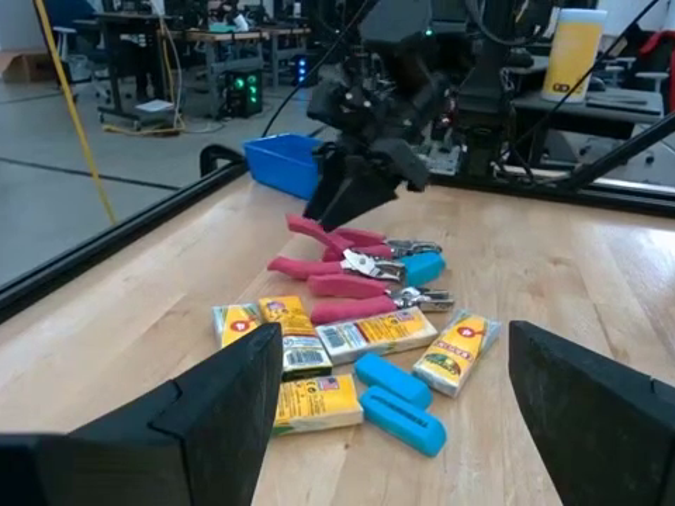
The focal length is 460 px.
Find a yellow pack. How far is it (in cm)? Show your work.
Position in the image: (468, 335)
Endpoints: (439, 337), (474, 361)
Span in the image = √((474 - 439)² + (361 - 337)²) = 42 px
Real span ≈ 3.1 cm
Depth = focal length × real span / span in the image = 460 × 3.1 / 42 = 34.0 cm
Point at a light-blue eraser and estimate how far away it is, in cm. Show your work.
Position in the image: (391, 413)
Endpoints: (362, 395), (444, 444)
Span in the image = √((444 - 362)² + (444 - 395)²) = 96 px
Real span ≈ 5.8 cm
Depth = focal length × real span / span in the image = 460 × 5.8 / 96 = 27.8 cm
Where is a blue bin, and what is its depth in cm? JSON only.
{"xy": [281, 163], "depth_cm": 63.1}
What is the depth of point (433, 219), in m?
0.598
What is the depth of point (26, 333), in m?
0.348
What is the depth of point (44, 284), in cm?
39.9
